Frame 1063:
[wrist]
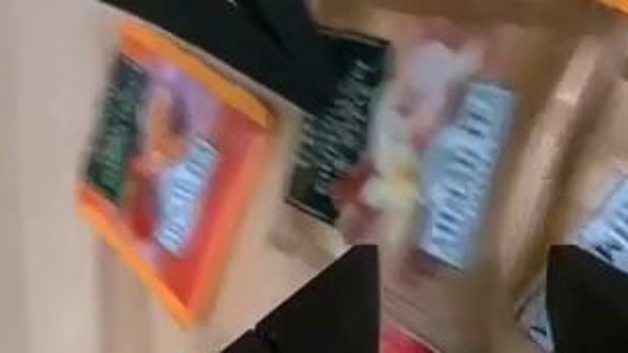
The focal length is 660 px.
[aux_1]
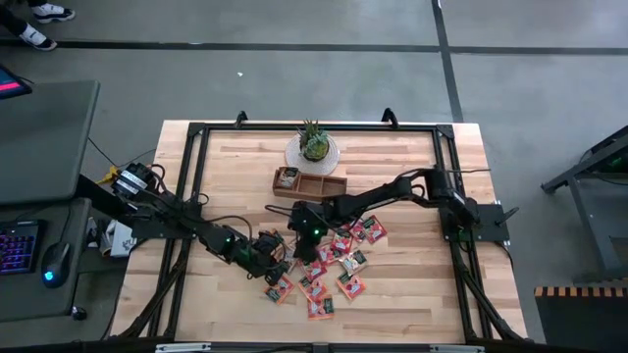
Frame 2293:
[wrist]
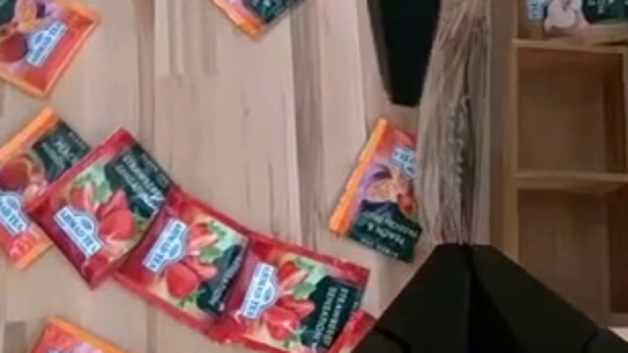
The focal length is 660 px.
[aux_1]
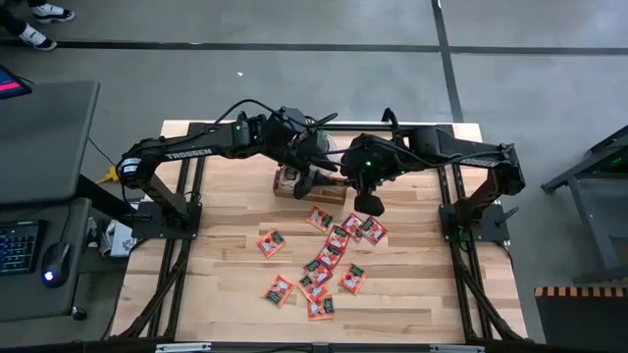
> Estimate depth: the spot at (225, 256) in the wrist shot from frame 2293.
~410mm
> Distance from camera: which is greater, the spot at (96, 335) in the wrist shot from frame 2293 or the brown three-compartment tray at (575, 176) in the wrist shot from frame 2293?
the spot at (96, 335) in the wrist shot from frame 2293
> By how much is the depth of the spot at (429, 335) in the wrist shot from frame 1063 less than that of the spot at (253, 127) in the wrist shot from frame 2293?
295mm
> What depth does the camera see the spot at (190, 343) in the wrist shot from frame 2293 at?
~404mm
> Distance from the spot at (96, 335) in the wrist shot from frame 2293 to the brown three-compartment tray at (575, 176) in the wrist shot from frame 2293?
~291mm
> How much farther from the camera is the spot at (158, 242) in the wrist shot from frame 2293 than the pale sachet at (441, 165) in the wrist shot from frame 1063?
281mm
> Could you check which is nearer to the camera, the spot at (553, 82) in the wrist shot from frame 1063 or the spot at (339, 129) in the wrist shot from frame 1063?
the spot at (553, 82) in the wrist shot from frame 1063
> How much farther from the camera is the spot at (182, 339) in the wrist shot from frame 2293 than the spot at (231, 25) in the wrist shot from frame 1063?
267mm
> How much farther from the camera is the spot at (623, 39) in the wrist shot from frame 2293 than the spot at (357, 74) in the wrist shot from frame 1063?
206mm
